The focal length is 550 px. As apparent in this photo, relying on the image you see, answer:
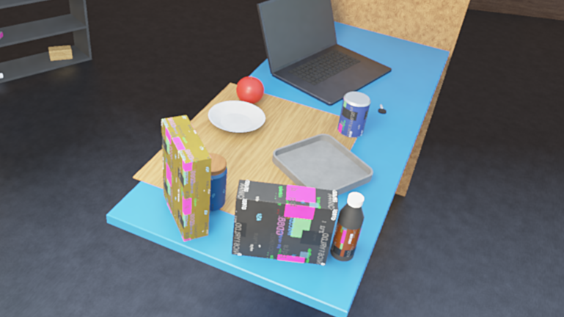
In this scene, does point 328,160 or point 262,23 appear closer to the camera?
point 328,160

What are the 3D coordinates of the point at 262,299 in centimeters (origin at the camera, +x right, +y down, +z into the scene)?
(-6.8, 50.2, 195.8)

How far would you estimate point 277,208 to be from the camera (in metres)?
1.061

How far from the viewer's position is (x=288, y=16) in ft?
5.874

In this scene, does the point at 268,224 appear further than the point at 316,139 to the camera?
No

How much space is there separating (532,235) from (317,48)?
1283 millimetres

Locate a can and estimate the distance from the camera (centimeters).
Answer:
(353, 114), 148.9 centimeters

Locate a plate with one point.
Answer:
(236, 116)

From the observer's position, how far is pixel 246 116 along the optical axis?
1559 millimetres

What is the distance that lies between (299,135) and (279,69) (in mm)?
357

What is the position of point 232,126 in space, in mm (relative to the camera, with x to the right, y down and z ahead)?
(-138, -88, 1510)

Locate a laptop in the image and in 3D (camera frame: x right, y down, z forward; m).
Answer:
(312, 47), at (0.106, -0.384, 1.900)

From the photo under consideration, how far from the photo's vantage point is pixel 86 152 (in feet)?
8.197

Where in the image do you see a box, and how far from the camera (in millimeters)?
[284,221], 1082 millimeters

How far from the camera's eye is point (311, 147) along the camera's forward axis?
1.474 metres

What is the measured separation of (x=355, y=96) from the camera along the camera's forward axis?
1.504 meters

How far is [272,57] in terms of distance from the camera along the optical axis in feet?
5.769

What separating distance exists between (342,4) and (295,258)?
1.298 m

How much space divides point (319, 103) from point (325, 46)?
1.196ft

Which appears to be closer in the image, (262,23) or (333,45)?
(262,23)

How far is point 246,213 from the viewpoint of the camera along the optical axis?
107.3cm
